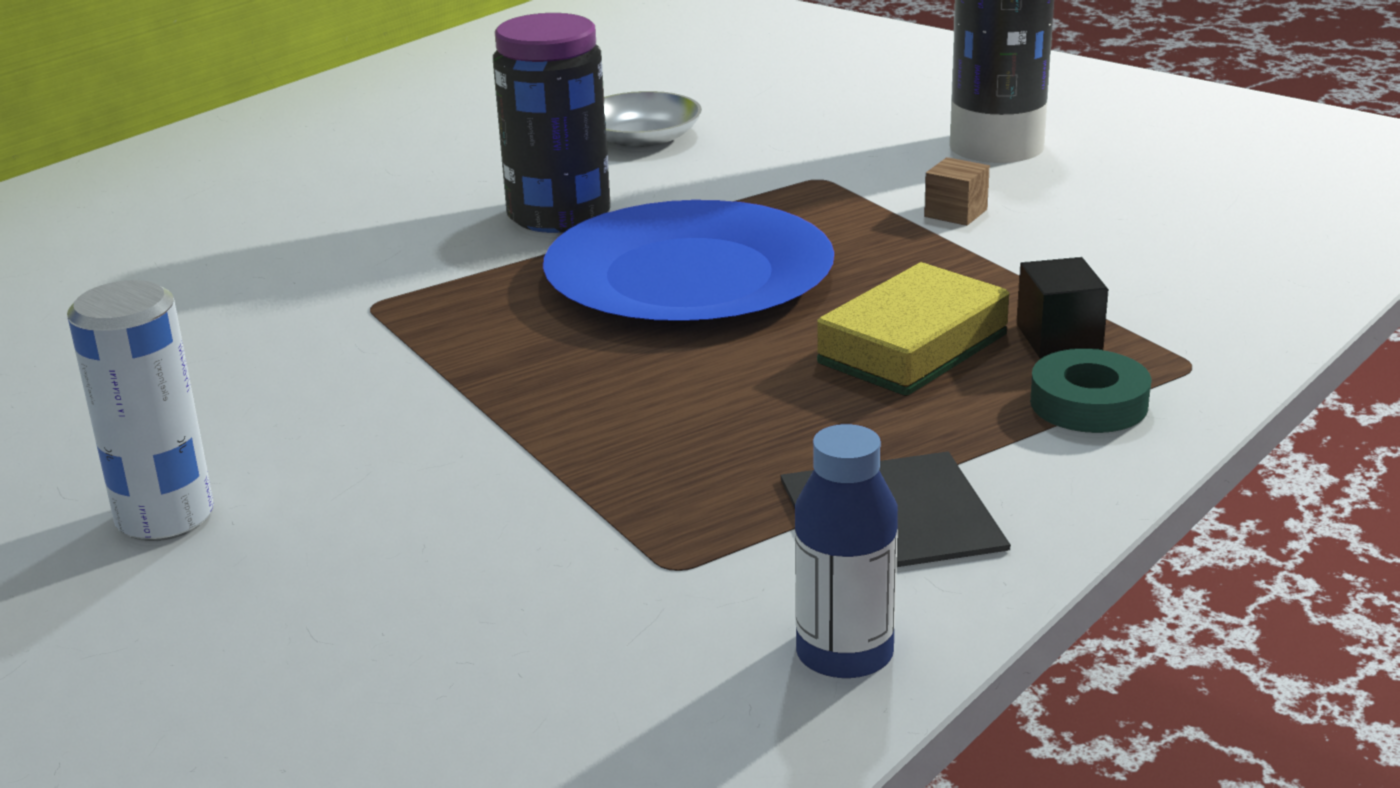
- What's the distance from my viewpoint to the jar @ (551, 120)?
- 1.25 m
- What's the depth to the bowl @ (648, 117)?
- 1.49 m
- How far away does the can @ (141, 408) sit from the point where this was shot?
- 0.91 m
- The block @ (956, 191) is less than 0.7 m from camera, true? (Y/N)
- N
- Out of the point at (282, 320) and the point at (117, 328), which one is the farther away?
- the point at (282, 320)
- Taking depth into account, what's the distance between the block @ (956, 191) and the can @ (141, 408)?
- 0.62 m
- Determine whether the point at (985, 545) is located at a distance greater than 0.5 m from the camera. (Y/N)
- Y
